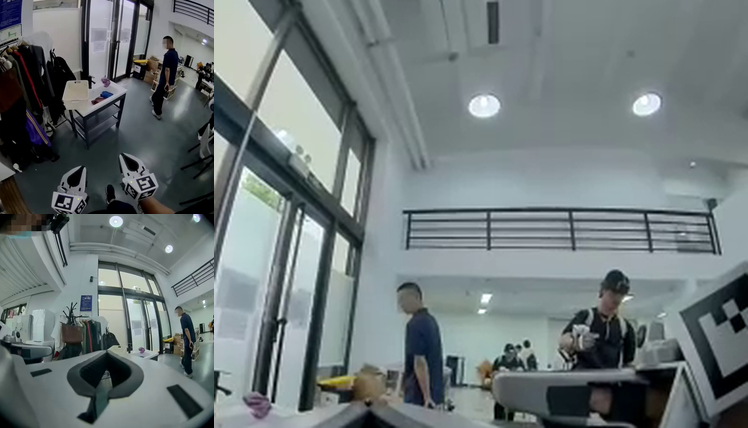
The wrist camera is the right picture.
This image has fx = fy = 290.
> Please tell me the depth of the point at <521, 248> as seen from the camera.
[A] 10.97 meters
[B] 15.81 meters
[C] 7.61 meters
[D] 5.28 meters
D
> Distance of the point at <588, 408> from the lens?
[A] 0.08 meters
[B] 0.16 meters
B
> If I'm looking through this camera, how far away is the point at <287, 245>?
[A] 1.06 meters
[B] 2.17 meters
B
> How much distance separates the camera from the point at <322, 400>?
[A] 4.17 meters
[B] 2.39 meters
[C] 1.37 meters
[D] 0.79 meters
B
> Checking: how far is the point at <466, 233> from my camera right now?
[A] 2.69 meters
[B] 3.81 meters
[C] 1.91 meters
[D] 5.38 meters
D
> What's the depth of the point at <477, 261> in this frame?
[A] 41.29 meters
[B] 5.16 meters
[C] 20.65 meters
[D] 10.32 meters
B
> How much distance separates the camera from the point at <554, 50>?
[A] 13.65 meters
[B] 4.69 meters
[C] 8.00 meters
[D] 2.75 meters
B
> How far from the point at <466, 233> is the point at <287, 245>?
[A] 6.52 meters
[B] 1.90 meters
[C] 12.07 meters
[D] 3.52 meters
D
